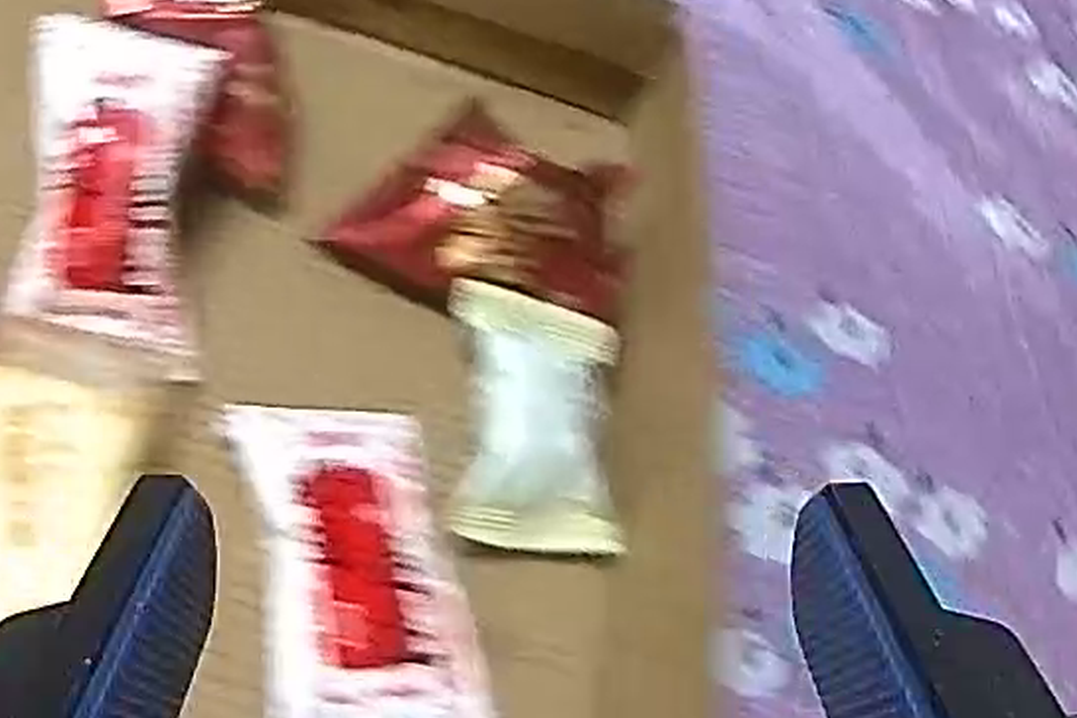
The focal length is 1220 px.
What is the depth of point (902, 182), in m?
0.355
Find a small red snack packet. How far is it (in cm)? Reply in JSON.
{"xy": [475, 204], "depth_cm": 26.2}
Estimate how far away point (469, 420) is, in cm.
25.1
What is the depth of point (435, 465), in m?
0.240
